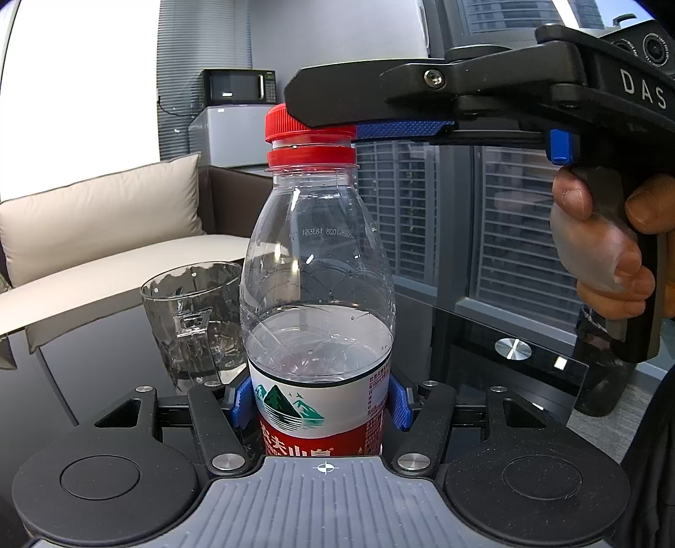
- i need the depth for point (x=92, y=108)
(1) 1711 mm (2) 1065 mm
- 2
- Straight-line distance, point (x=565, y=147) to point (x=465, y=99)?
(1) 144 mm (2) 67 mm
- 2
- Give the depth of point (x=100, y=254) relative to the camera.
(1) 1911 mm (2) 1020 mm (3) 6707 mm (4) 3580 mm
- 2
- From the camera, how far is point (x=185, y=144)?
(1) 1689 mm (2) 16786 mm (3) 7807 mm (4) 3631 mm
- 1
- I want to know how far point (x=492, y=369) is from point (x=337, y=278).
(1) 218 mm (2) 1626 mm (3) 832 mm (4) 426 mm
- 1
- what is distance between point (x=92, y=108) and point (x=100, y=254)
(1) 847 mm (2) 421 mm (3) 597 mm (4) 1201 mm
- 1
